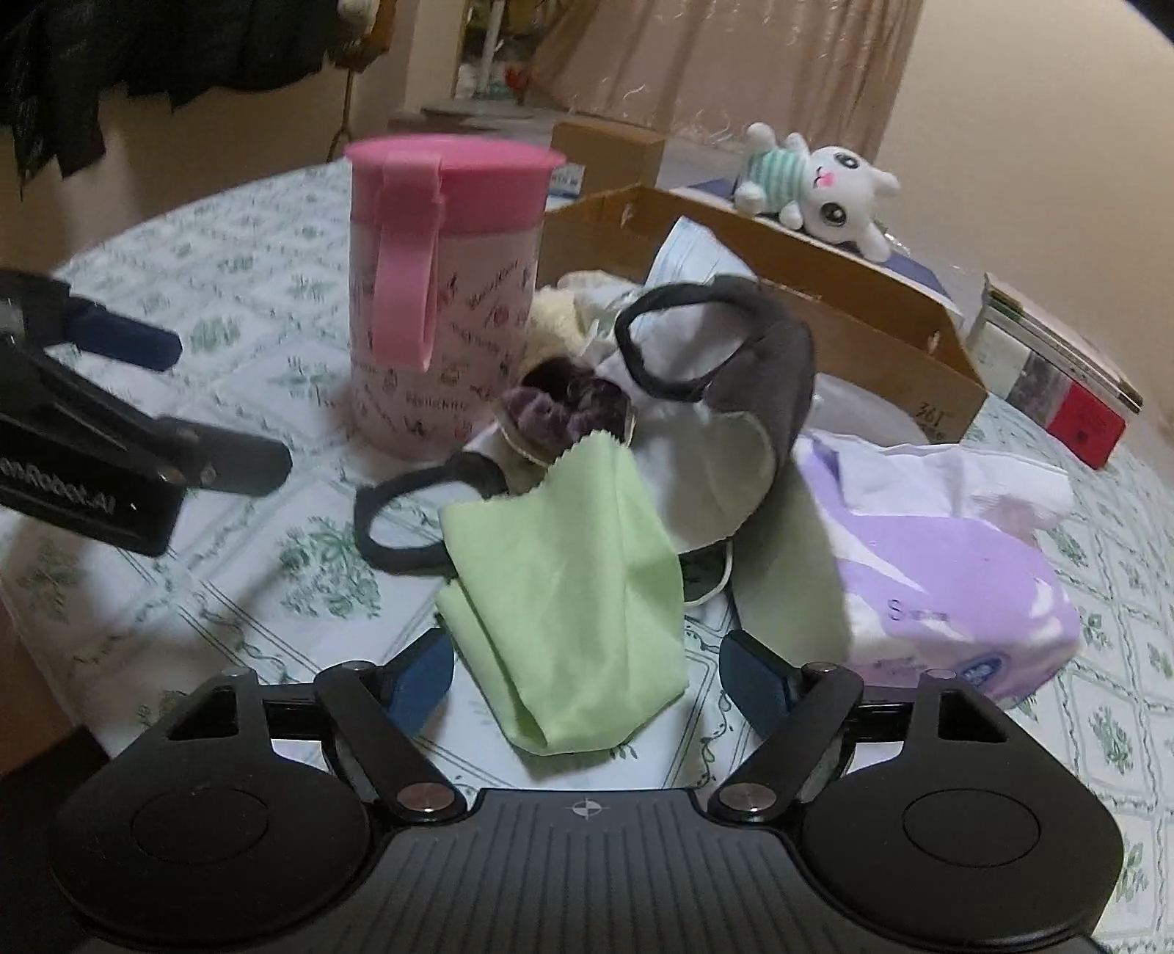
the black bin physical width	Not in view
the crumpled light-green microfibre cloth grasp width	8 cm
